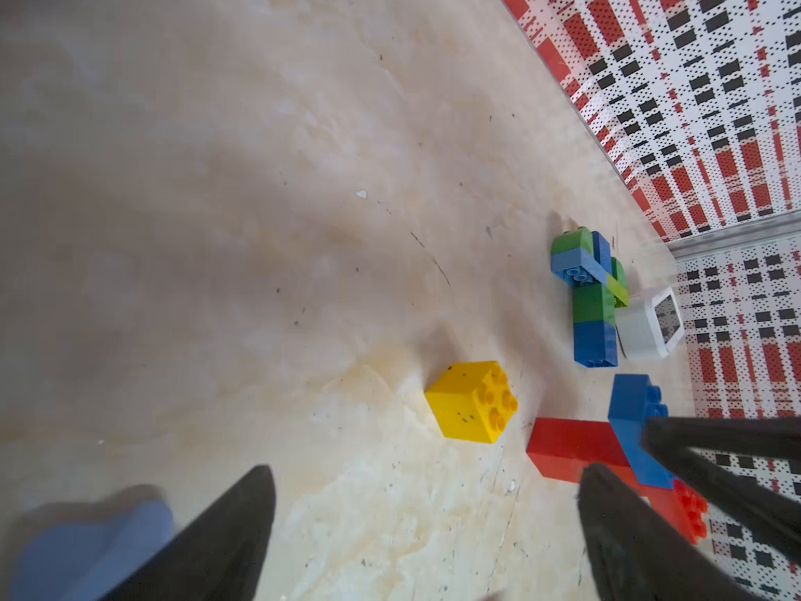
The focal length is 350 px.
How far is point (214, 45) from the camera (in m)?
0.167
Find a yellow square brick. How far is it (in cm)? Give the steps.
Pixel: (471, 400)
Endpoints: (437, 420), (509, 386)
Apparent size = sqrt((509 - 437)^2 + (420 - 386)^2) = 80 px
Physical size ≈ 4.8 cm
Depth = focal length * physical size / apparent size = 350 * 4.8 / 80 = 21.0 cm
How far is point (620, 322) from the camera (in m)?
0.460
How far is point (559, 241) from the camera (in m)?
0.375
